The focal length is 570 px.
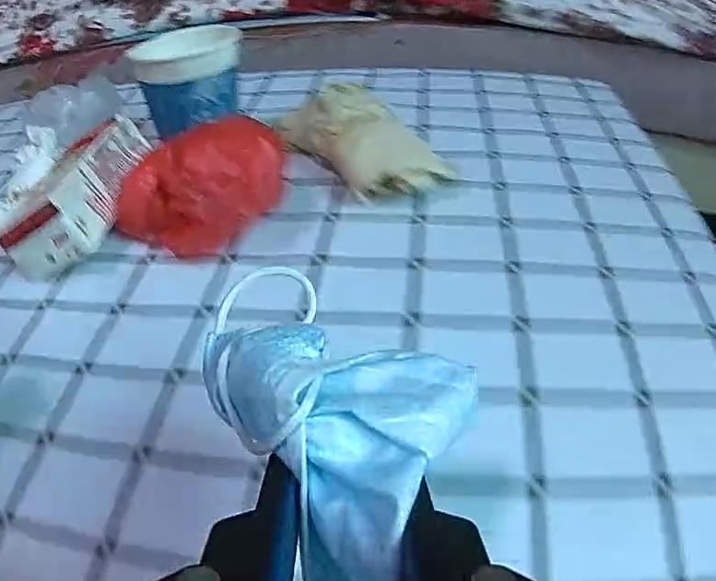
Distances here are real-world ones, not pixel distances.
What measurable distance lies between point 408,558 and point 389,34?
0.525m

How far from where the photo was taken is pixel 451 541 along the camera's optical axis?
87 mm

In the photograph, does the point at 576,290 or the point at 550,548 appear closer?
the point at 550,548

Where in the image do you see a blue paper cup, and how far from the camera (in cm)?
[189,78], 30.3 cm

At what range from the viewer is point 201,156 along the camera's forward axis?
0.261 m

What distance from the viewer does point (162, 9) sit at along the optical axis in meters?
0.532

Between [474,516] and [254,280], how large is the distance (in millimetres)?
149

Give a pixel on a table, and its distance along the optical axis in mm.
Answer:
(562,336), 221 mm

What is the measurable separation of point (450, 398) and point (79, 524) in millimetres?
136

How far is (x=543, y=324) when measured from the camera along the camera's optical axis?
0.227 meters

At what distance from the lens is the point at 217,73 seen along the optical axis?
1.019 feet

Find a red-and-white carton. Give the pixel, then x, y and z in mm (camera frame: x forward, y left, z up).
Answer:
(69,212), at (249, 140, 40)

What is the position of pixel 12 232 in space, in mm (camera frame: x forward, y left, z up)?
(248, 174, 32)

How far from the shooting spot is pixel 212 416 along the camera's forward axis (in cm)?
20.0

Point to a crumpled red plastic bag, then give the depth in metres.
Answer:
[207, 189], 0.258 metres

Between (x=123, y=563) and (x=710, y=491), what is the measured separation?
0.197 meters

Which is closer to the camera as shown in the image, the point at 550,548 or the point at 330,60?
the point at 550,548

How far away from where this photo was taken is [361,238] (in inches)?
11.08

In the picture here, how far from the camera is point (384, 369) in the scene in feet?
0.376

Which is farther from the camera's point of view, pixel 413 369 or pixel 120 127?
pixel 120 127

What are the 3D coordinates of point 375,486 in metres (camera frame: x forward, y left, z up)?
(0.096, -0.003, -0.035)
